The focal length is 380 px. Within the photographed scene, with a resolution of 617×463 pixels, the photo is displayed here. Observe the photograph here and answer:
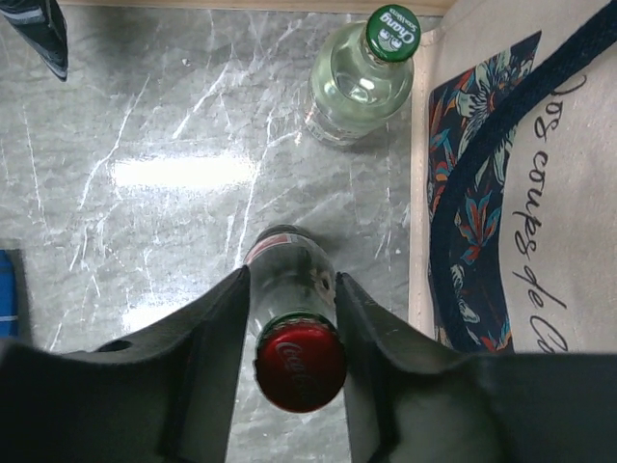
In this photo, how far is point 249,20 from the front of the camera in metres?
0.332

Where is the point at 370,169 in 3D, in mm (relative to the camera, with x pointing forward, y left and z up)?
(353, -59, 60)

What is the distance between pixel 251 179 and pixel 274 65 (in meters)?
0.105

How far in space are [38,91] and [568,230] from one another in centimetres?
39.7

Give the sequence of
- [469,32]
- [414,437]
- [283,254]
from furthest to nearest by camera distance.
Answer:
[469,32], [283,254], [414,437]

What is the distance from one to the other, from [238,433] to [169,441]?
33.2cm

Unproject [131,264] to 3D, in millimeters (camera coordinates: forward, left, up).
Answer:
(340, 159, -28)

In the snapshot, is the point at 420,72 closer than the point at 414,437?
No

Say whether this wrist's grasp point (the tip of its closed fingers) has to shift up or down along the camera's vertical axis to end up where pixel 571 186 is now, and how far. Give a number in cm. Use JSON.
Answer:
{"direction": "up", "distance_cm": 3.7}

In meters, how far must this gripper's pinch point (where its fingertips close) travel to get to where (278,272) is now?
0.018

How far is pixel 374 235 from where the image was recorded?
35.8cm

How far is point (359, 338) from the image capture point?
0.271 feet

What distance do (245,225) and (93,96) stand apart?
172mm

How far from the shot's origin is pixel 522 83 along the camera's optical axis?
6.38 inches

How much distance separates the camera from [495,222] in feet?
0.678

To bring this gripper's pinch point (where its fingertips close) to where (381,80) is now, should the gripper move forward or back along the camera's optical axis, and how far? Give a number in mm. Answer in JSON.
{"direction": "forward", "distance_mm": 52}

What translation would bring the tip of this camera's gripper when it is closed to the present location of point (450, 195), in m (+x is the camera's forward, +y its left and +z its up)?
(0.069, -0.089, 0.040)

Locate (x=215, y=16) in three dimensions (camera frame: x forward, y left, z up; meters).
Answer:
(0.329, 0.081, 0.191)

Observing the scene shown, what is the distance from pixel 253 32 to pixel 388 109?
0.577 ft

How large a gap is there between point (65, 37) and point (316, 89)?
0.577ft

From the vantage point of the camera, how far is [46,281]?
334 mm

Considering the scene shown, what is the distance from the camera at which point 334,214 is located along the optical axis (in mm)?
353

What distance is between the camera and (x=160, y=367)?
0.061 meters

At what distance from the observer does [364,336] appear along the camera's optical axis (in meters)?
0.085

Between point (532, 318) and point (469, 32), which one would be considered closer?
point (532, 318)

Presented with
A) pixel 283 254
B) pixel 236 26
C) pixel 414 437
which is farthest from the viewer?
pixel 236 26

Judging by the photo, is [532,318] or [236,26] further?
[236,26]
